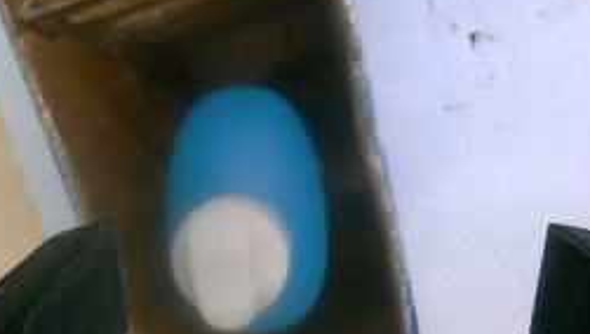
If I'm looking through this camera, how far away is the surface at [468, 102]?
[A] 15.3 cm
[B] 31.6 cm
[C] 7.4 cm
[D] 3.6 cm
[B] 31.6 cm
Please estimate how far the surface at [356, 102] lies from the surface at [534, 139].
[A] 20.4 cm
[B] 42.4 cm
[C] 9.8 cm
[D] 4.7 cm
[A] 20.4 cm
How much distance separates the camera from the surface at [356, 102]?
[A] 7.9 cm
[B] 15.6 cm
[B] 15.6 cm
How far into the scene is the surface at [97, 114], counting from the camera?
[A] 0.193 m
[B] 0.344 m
[A] 0.193 m
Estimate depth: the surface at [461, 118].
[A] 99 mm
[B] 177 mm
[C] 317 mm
[C] 317 mm
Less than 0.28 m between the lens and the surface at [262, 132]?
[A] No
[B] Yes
[B] Yes
